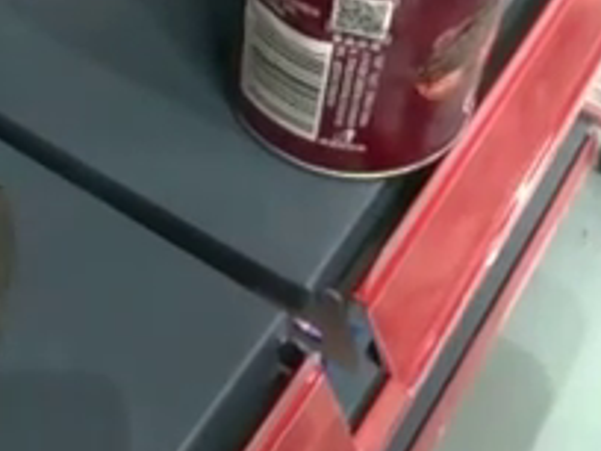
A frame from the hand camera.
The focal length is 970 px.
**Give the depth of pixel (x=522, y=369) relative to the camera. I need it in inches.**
About 49.7 in.

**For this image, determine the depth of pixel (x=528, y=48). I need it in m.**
About 0.282 m.

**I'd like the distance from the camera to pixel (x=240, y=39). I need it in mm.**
About 239 mm.

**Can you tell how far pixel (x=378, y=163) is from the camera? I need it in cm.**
About 24.3 cm.

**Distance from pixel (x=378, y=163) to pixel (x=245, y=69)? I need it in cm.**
About 4.0 cm.

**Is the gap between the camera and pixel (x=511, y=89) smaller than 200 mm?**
No.

